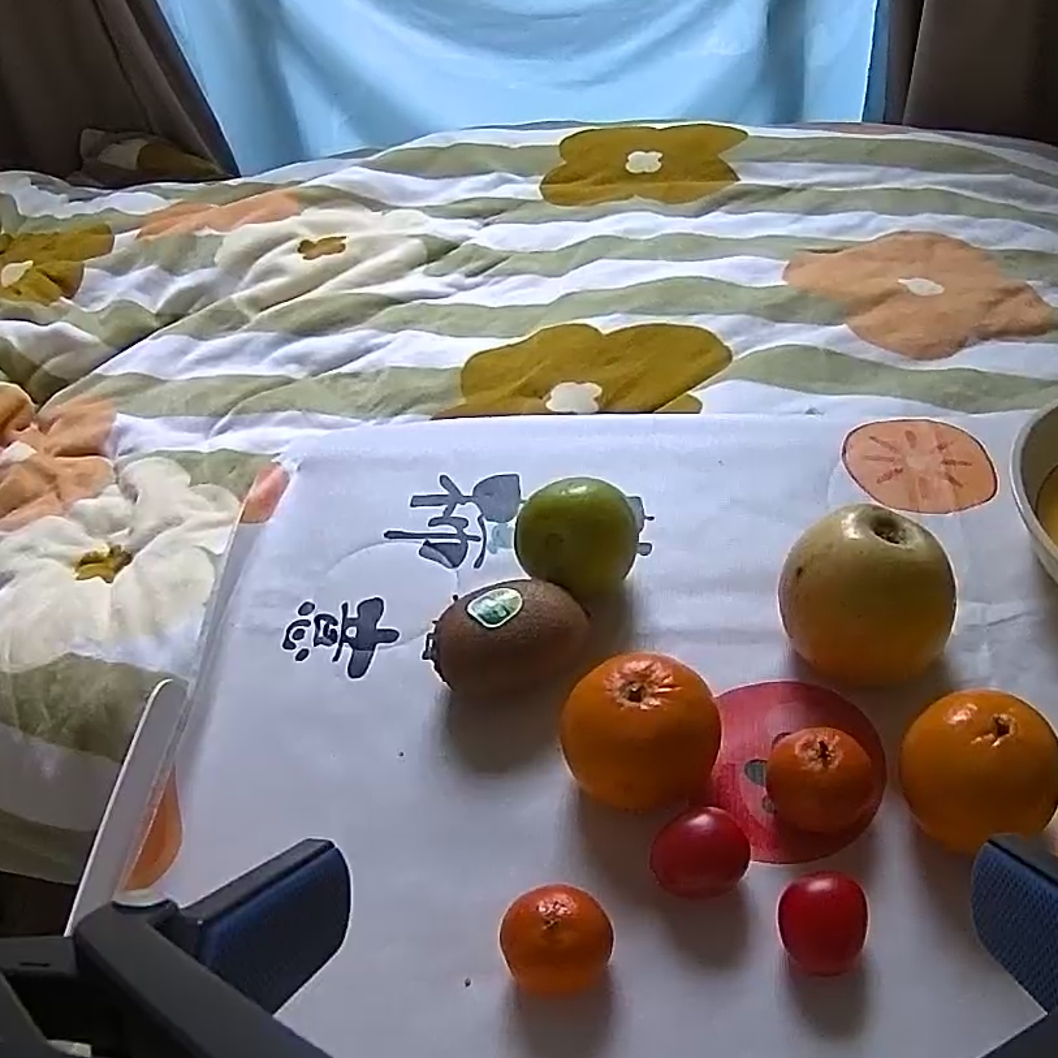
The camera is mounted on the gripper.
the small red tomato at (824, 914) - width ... 2.9 cm.
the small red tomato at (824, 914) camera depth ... 29.6 cm.
